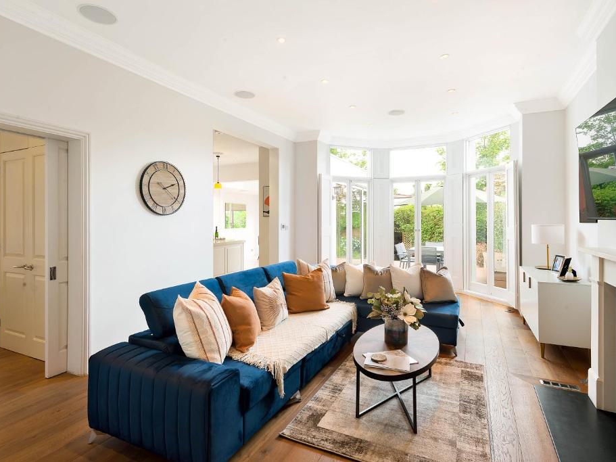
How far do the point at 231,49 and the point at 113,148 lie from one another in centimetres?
142

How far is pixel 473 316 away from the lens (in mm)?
4796

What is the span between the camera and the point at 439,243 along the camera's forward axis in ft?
21.5

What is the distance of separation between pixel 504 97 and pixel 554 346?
10.1 ft

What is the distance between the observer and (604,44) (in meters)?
2.57

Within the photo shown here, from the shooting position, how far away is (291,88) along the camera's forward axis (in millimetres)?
4140

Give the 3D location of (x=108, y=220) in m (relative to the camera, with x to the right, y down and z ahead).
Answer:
(-1.80, -0.09, 3.09)

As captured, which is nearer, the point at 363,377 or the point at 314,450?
the point at 314,450

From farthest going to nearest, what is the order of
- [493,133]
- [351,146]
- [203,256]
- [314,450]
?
1. [351,146]
2. [493,133]
3. [203,256]
4. [314,450]

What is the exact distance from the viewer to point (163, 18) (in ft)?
8.85

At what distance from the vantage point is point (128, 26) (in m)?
2.79

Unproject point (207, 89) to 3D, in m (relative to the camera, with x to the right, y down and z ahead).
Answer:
(-1.20, -1.68, 4.08)

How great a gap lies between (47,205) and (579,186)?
4.36 meters

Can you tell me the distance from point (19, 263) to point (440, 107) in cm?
544

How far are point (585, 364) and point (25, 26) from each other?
546 cm

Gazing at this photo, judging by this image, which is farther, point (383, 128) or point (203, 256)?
point (383, 128)

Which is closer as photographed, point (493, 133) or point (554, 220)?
point (554, 220)

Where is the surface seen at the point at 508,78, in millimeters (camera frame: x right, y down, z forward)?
(2273, -1730, 3886)

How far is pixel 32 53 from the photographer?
2562 millimetres

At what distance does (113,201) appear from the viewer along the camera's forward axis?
3.13 metres

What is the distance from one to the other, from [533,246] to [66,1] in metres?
5.59

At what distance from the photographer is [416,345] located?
2575mm

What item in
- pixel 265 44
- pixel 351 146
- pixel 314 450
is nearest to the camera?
pixel 314 450
